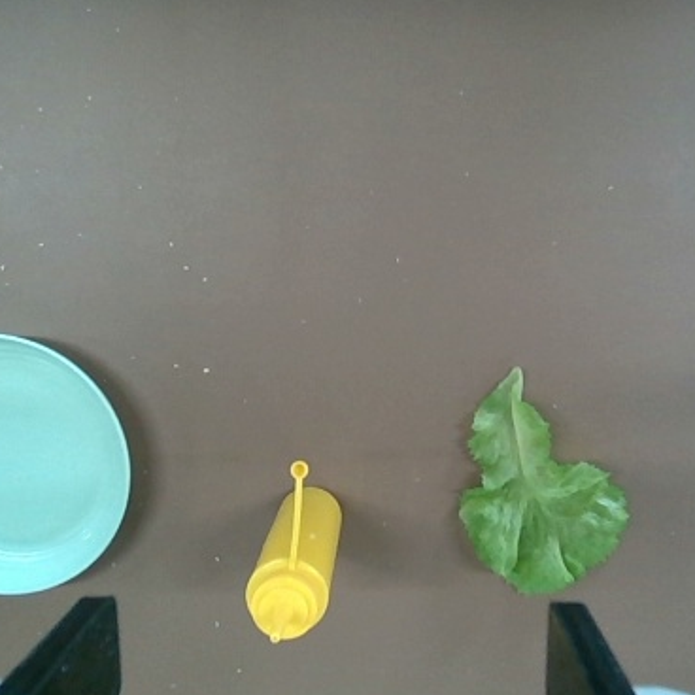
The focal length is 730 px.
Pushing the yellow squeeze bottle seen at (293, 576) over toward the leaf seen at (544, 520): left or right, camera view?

right

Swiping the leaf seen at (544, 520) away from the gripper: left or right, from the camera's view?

right

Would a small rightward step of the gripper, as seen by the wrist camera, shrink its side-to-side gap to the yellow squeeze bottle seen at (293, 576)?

no

